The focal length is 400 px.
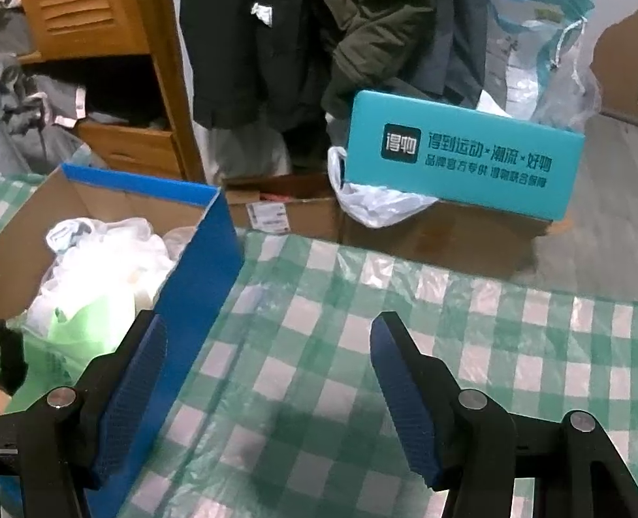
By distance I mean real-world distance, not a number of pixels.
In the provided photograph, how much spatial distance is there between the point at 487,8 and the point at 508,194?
0.836 feet

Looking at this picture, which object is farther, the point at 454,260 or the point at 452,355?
the point at 454,260

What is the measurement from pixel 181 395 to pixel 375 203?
36.9cm

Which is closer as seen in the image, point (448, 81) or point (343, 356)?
point (343, 356)

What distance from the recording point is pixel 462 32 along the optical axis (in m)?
0.45

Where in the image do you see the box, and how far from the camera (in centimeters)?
(195, 293), 32.9 centimeters

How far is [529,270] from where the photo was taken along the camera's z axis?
2.819 ft

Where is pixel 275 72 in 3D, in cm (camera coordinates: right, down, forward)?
(-6.4, -28.9, 57.7)

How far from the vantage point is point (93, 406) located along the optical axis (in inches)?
2.77

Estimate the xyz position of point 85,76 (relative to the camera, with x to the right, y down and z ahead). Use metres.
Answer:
(-0.660, -0.516, 0.921)

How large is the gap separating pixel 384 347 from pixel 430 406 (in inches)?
1.20

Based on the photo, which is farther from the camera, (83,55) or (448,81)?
(83,55)

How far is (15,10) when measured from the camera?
69.7 centimetres

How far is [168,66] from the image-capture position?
73.3 cm

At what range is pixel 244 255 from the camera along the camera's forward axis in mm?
432

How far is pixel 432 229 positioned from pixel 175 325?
0.45m

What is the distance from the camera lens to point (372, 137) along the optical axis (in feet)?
1.75

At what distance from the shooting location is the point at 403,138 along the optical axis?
1.713ft
